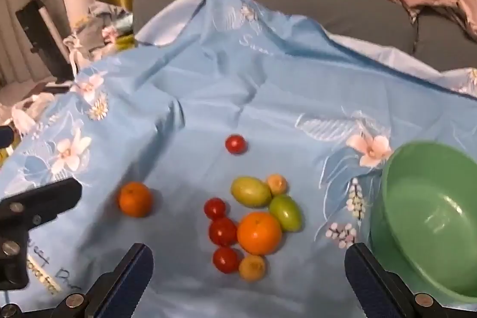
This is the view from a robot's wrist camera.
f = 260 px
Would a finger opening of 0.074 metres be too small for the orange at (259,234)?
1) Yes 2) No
2
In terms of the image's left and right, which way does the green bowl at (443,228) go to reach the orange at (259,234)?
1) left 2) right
1
